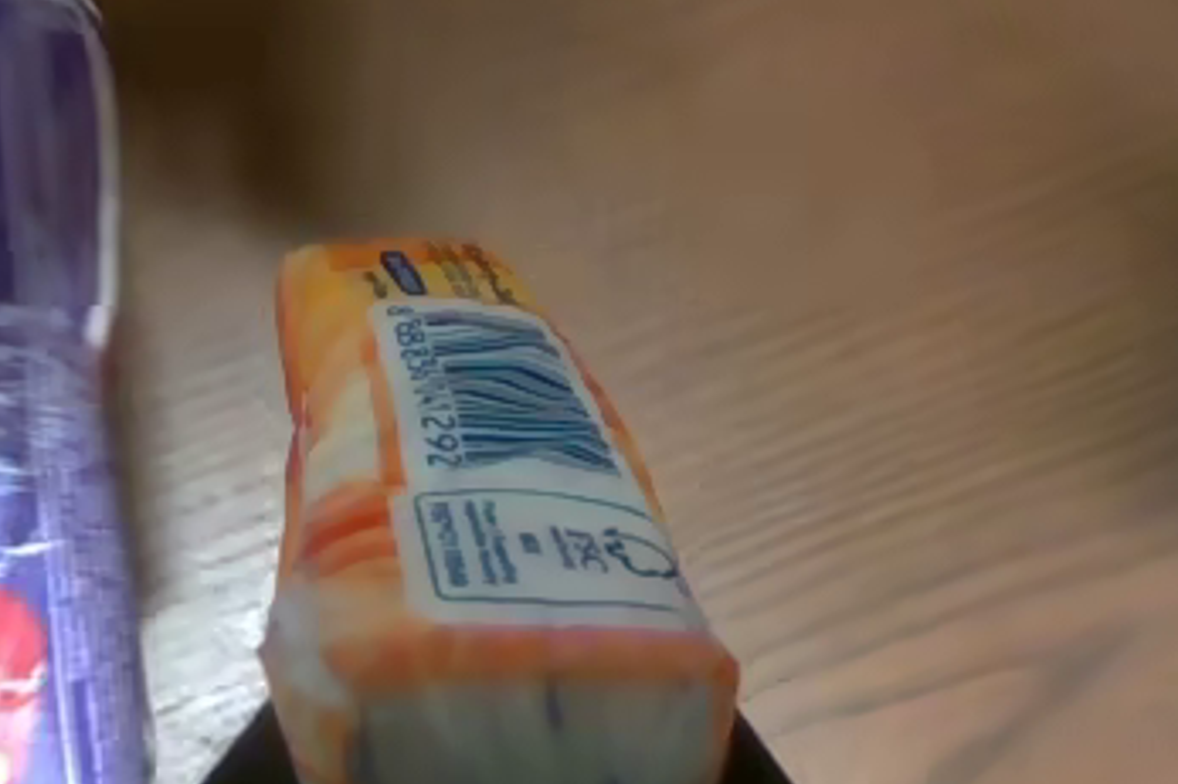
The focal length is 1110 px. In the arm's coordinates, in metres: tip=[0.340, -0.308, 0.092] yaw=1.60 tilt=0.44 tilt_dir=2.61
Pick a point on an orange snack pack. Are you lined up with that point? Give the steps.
Orange snack pack: pixel (483, 504)
Where the gripper would land: (481, 656)
Offset right in the picture ~ -0.003 m
Offset up in the picture ~ 0.018 m
Picture right, in the arm's axes = (cos(yaw), sin(yaw)) = (cos(1.60), sin(1.60)) = (-0.029, 1.000)
Picture up, in the arm's axes = (-sin(yaw), cos(yaw)) = (-1.000, -0.029)
Move = offset right * picture right + offset up * picture up = -0.003 * (-0.029, 1.000) + 0.018 * (-1.000, -0.029) = (-0.018, -0.004) m
Goal = tip + move = (0.340, -0.308) + (-0.018, -0.004) = (0.322, -0.312) m
Length of the move = sqrt((-0.018)**2 + (-0.004)**2) = 0.018 m
Lined up (within 0.02 m)? 0.018 < 0.02, so yes
